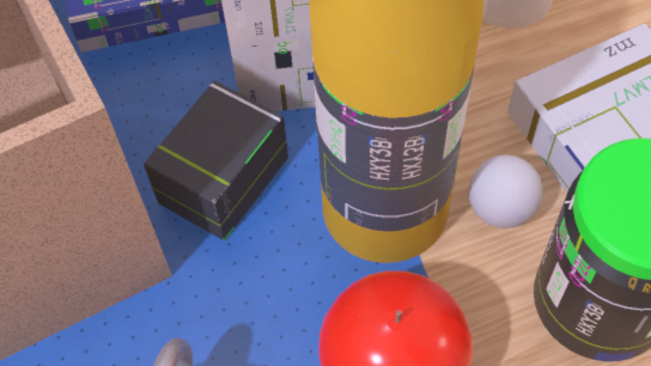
further back: the spot at <577, 300> or the box seen at <613, 103>: the box seen at <613, 103>
viewer distance to the spot at <201, 132>: 54.9 cm
camera depth of the ball seen at <505, 191>: 53.2 cm
the spot at <297, 58> z-depth: 56.6 cm
measured depth of the spot at <226, 163>: 53.8 cm
distance camera to the spot at <630, 130>: 55.6 cm
the spot at <245, 59> camera range: 56.2 cm
